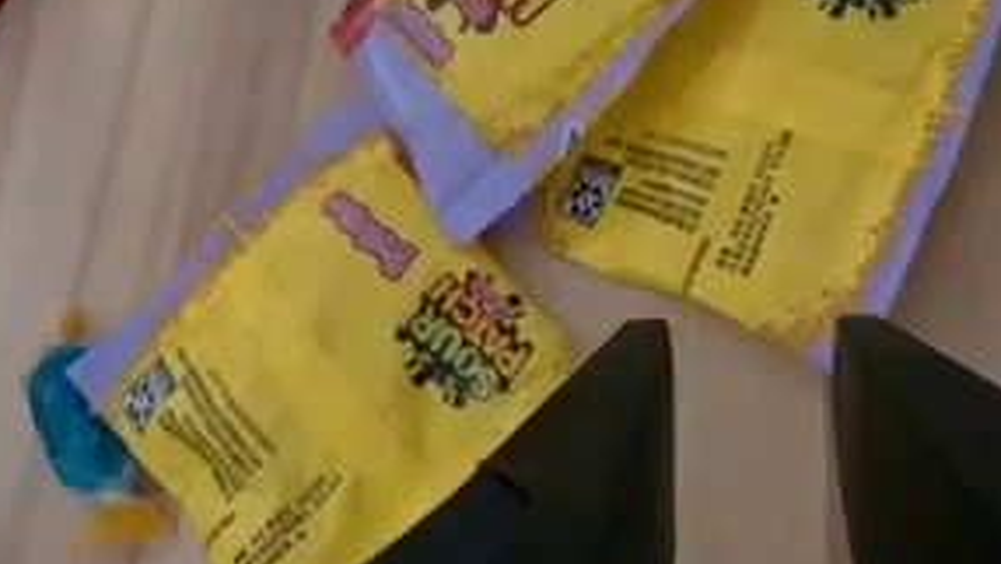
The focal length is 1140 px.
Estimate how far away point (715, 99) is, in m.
0.197
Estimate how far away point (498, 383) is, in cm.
19.9
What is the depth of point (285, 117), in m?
0.244
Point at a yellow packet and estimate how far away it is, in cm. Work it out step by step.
Pixel: (341, 355)
Edge pixels: (172, 493), (456, 249)
Size in pixels = √((456 − 172)² + (493 − 249)²) = 374 px
True size ≈ 7.0 cm
Distance from the camera = focal length × true size ÷ size in pixels = 1140 × 7.0 ÷ 374 = 21.3 cm
